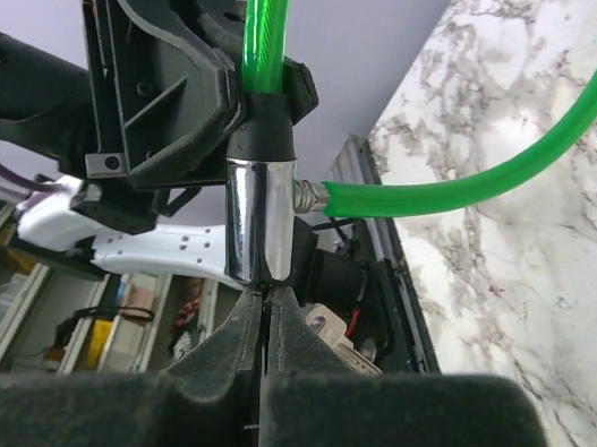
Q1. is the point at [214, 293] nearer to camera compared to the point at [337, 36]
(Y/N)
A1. N.

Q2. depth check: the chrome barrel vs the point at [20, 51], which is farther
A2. Comparing how far the chrome barrel and the point at [20, 51] are from the camera, the farther is the point at [20, 51].

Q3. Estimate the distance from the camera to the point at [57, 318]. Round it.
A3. The camera sees the point at [57, 318] at a depth of 222 centimeters.

